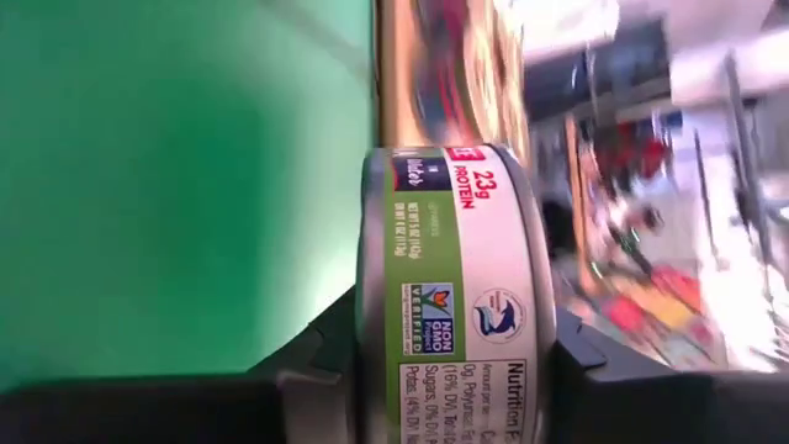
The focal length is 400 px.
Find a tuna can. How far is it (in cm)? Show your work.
Position in the image: (456, 315)
Edges: (358, 294), (552, 294)
Size in pixels = 552 - 358 = 194 px
True size ≈ 3.6 cm
Depth = focal length * true size / size in pixels = 400 * 3.6 / 194 = 7.4 cm
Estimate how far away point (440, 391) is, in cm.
7.0
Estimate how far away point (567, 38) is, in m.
2.43
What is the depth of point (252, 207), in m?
0.35
